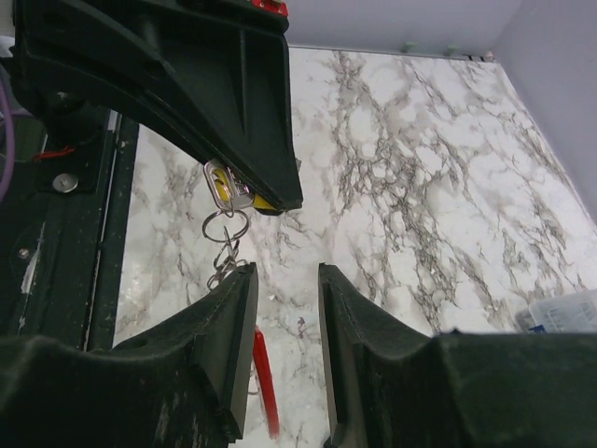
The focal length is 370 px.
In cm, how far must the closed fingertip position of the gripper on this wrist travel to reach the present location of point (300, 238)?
34.2

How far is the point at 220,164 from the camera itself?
0.16 meters

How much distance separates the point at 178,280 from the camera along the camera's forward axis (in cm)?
43.8

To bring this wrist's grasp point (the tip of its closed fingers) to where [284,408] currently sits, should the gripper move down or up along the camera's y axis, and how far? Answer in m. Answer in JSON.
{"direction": "down", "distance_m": 0.174}

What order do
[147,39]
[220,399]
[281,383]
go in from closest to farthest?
[220,399]
[147,39]
[281,383]

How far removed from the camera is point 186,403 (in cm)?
6.6

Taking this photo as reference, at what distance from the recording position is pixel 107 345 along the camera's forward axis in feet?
1.29

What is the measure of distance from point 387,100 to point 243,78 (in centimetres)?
55.2

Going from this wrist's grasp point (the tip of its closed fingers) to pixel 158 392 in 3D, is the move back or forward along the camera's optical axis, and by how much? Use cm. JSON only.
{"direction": "back", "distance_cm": 9.5}

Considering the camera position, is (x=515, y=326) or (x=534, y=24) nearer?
(x=515, y=326)

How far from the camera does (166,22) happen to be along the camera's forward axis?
0.470ft

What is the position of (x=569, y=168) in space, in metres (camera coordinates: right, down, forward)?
(0.477, -0.103, 0.642)

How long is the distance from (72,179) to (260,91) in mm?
410

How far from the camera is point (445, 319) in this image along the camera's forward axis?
1.531ft

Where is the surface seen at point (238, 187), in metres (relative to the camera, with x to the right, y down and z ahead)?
(-0.028, -0.018, 0.164)

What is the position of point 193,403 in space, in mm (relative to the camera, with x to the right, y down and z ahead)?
(-21, 34, 70)

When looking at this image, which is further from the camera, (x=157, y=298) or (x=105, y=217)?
(x=105, y=217)

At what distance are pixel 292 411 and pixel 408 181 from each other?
0.37 metres

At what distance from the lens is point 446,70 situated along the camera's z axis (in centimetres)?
72.9

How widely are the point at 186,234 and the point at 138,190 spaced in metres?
0.09

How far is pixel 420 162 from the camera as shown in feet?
1.95

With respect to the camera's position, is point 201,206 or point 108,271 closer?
point 108,271

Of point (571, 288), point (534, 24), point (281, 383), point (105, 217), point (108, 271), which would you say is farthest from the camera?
point (534, 24)

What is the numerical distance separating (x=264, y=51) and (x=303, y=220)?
0.34 m

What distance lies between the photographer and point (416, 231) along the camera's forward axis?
1.726 feet

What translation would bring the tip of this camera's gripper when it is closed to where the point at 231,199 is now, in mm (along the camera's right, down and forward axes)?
(-25, -32, 12)

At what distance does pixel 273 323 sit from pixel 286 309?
23 mm
